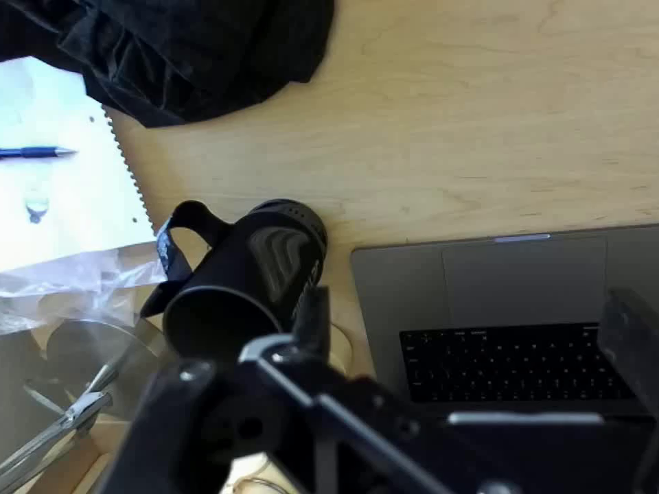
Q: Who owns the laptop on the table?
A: The photo can't tell me who owns the laptop.
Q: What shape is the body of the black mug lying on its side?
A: Roughly cylindrical.
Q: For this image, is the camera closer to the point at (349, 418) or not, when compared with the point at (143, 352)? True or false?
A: true
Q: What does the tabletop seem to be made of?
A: It seems to be made of light-coloured wood.
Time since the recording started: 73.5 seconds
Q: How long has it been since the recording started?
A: 73.5 seconds.
